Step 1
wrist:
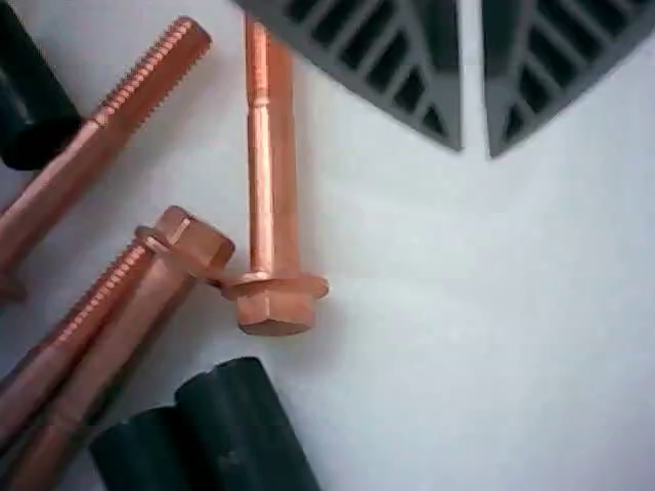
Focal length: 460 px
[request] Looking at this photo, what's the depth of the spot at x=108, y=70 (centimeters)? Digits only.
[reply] 19.9
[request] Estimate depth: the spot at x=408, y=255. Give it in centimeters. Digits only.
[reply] 21.4
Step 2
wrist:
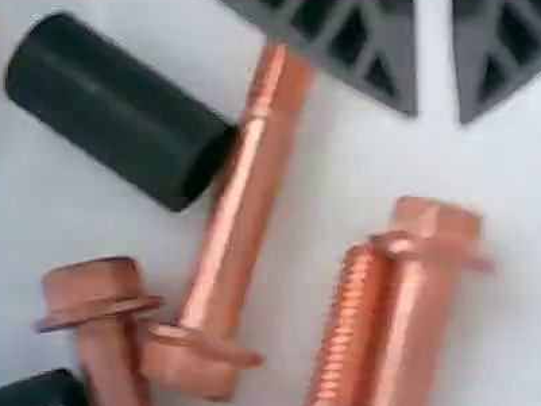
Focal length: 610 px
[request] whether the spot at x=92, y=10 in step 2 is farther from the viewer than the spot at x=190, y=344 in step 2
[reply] Yes
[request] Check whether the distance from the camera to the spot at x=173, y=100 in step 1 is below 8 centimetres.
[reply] No
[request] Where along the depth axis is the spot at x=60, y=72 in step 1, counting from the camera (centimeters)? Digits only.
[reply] 19.7
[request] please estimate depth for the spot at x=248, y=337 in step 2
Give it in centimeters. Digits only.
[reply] 22.8
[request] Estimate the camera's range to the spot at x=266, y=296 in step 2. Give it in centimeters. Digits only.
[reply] 22.9
